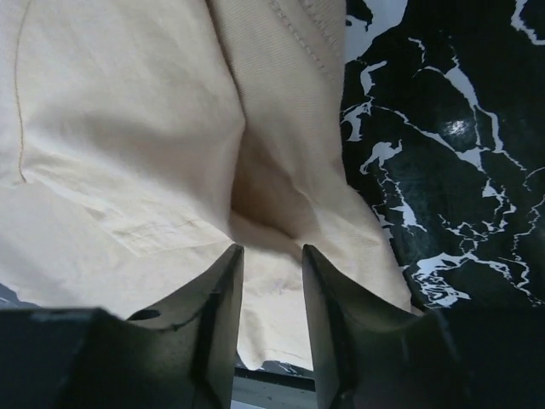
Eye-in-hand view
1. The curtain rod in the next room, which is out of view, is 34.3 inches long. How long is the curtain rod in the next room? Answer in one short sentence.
The curtain rod is 34.3 inches long.
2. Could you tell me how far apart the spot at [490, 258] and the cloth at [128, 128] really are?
7.6 inches
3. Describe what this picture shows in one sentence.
Two dark gripper fingers are over a folded, cream-coloured piece of fabric with stitched seams, lying on a black surface with white marble-like veins.
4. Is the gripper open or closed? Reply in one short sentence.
The gripper is open.
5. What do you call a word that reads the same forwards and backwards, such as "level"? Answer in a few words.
A palindrome
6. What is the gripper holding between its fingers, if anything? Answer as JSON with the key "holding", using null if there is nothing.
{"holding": null}
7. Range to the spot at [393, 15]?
4.2 inches
